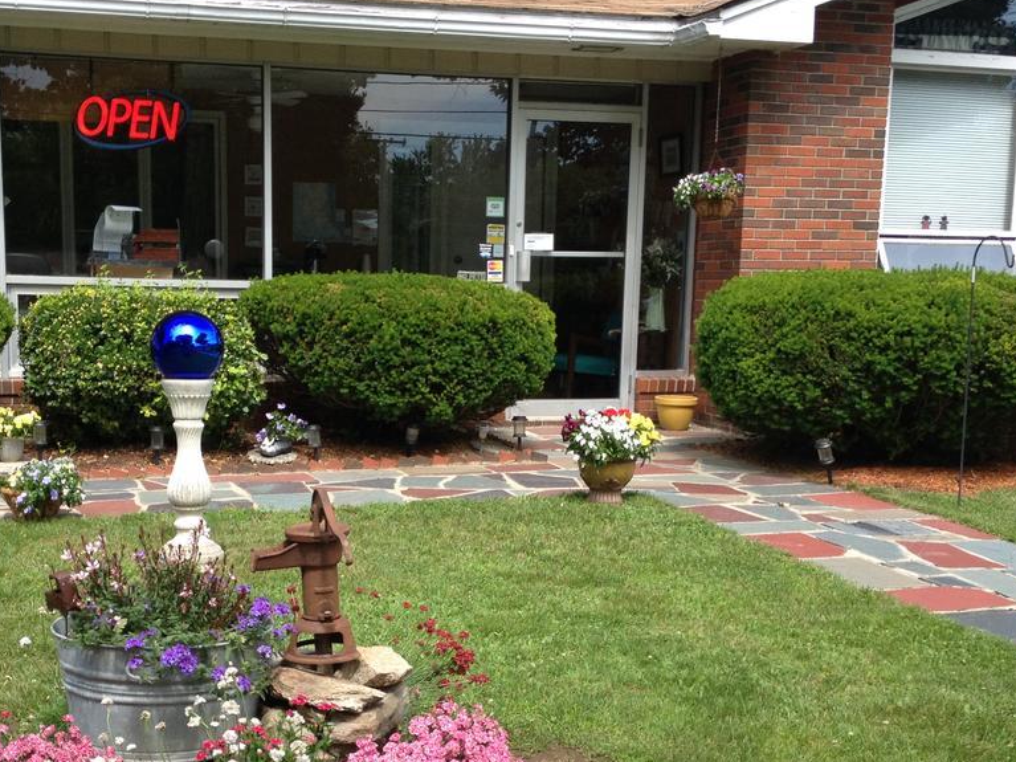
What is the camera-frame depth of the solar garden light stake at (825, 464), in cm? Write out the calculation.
Opposite edges: (822, 437), (832, 485)
True span parallel to the image plane: about 30.9 cm
Apparent span = sqrt((832 - 822)^2 + (485 - 437)^2) = 49 px
Focal length: about 1360 px
Distance = focal length * true span / apparent span = 1360 * 30.9 / 49 = 857.6 cm
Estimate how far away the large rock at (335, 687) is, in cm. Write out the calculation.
Opposite edges: (272, 680), (380, 703)
True span parallel to the image plane: about 29.7 cm
Apparent span = sqrt((380 - 272)^2 + (703 - 680)^2) = 110 px
Distance = focal length * true span / apparent span = 1360 * 29.7 / 110 = 367.2 cm
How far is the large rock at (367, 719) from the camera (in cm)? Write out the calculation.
Opposite edges: (330, 739), (407, 702)
True span parallel to the image plane: about 23.1 cm
Apparent span = sqrt((407 - 330)^2 + (739 - 702)^2) = 85 px
Distance = focal length * true span / apparent span = 1360 * 23.1 / 85 = 369.6 cm
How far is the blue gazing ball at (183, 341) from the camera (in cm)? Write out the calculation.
Opposite edges: (150, 346), (224, 346)
True span parallel to the image plane: about 22.1 cm
Apparent span = 224 - 150 = 74 px
Distance = focal length * true span / apparent span = 1360 * 22.1 / 74 = 406.2 cm
